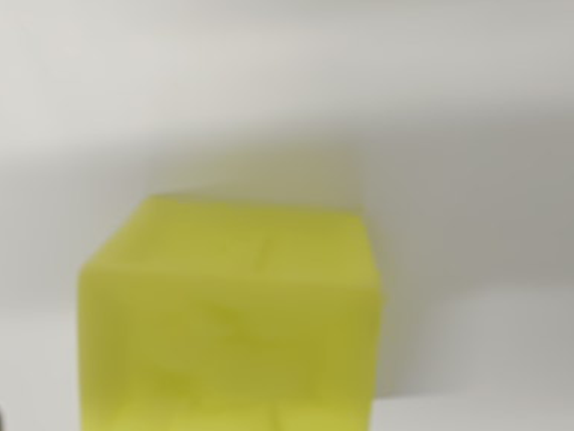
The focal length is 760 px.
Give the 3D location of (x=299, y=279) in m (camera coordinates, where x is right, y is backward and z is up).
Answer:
(0.002, -0.138, -0.012)

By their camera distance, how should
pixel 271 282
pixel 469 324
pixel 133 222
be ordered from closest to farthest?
pixel 271 282 < pixel 133 222 < pixel 469 324

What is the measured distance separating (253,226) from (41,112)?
5.8cm

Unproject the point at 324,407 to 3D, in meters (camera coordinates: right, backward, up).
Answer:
(0.007, -0.141, -0.036)

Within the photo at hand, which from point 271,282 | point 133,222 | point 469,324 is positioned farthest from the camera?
point 469,324

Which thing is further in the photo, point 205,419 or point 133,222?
point 133,222

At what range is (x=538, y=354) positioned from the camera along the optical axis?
0.193m

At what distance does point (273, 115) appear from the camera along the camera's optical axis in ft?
0.589

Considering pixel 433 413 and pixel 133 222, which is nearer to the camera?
pixel 133 222

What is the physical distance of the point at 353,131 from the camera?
0.180 metres

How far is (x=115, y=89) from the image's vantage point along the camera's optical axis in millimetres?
179

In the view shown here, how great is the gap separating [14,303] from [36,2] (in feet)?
0.243

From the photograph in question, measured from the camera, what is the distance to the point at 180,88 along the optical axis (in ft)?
0.586

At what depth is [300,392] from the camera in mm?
141

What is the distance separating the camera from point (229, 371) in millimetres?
141

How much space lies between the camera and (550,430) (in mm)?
198

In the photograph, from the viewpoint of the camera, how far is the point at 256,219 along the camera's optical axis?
0.175 meters

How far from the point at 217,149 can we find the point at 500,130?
0.067 m

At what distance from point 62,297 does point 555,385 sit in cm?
12.8

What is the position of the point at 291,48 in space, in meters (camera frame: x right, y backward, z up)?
(0.001, -0.175, 0.038)

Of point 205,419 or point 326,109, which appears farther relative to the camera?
point 326,109

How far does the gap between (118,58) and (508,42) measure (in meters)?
0.089
